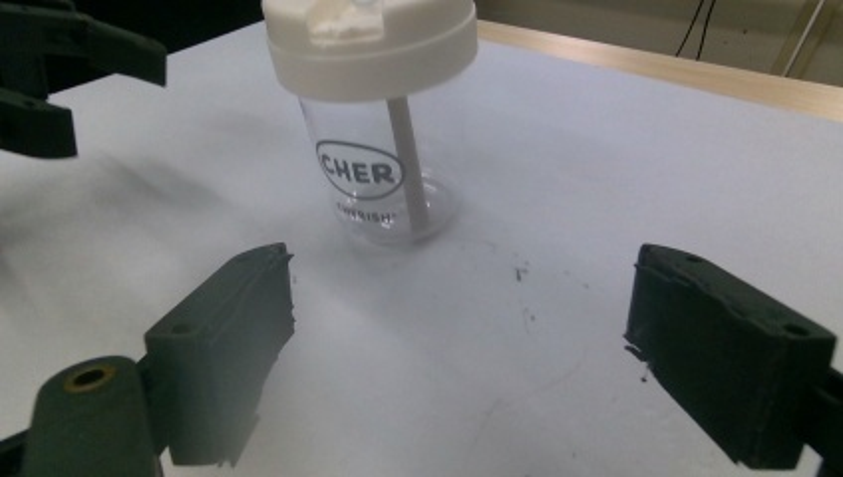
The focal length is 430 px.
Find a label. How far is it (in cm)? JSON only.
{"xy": [364, 171], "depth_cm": 18.1}
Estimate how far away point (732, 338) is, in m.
0.070
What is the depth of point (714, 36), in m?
1.194
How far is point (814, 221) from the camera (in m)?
0.206
